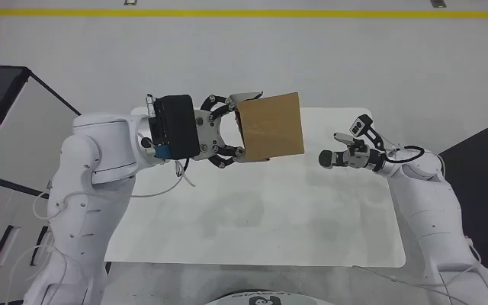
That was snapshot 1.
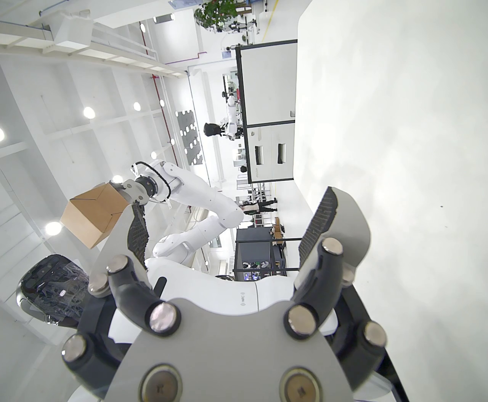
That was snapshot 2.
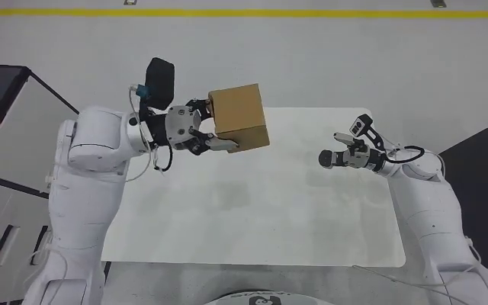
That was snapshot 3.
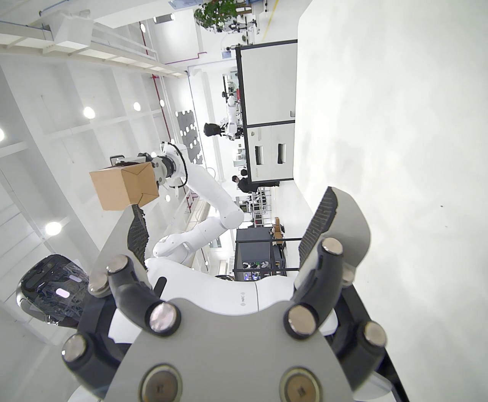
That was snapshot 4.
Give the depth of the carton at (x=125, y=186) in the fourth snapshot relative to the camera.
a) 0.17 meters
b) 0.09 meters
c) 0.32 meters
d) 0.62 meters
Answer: c
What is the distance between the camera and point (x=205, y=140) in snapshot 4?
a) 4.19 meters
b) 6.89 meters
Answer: b
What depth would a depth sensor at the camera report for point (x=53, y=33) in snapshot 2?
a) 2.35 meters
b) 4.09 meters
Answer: a
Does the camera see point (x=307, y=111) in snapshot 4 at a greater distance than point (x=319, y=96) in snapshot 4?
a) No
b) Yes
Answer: b
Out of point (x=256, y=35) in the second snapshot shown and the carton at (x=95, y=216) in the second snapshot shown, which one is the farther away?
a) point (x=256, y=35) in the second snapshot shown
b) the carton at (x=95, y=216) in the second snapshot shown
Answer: a
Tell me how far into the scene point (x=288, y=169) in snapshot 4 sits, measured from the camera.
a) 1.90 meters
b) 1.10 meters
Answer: b
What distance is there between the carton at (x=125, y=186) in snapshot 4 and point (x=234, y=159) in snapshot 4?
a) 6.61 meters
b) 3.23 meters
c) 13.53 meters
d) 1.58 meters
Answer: a
